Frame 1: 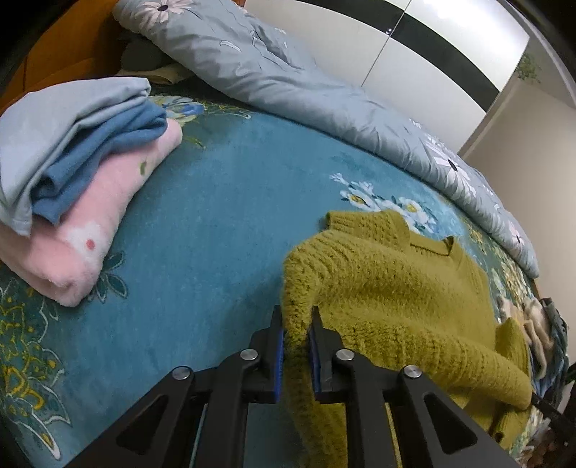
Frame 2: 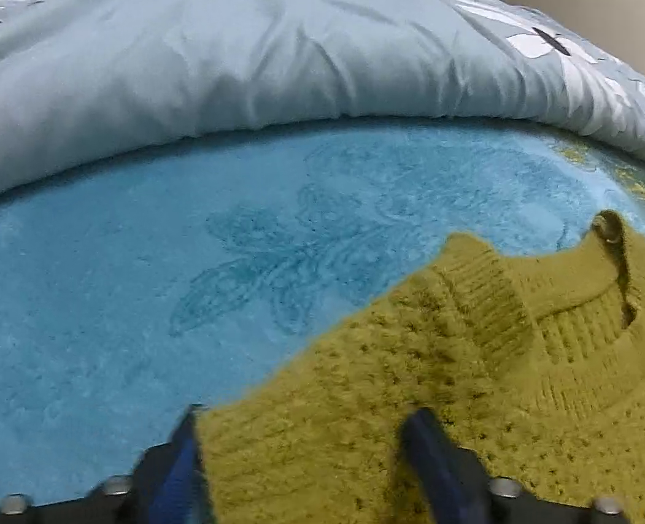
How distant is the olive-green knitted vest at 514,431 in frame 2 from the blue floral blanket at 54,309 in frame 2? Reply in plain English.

Roughly 19.3 centimetres.

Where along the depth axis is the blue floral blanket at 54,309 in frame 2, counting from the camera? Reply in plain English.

Looks like 13.6 centimetres.

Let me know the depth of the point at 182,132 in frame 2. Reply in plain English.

Its depth is about 20.1 centimetres.

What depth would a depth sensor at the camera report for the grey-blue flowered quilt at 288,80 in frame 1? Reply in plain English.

40.7 centimetres or so.

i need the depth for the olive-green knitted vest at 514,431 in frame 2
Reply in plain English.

11.0 centimetres.

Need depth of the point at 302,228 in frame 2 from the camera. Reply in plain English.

Around 18.3 centimetres.

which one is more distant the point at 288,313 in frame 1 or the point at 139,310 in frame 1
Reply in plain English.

It's the point at 139,310 in frame 1.

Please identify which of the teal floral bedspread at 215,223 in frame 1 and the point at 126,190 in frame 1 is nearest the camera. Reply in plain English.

The point at 126,190 in frame 1 is nearer the lens.

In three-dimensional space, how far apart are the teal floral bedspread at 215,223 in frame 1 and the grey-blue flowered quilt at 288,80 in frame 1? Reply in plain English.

Straight line: 43.6 centimetres.

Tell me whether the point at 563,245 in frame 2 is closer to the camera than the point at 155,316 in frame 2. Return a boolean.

False

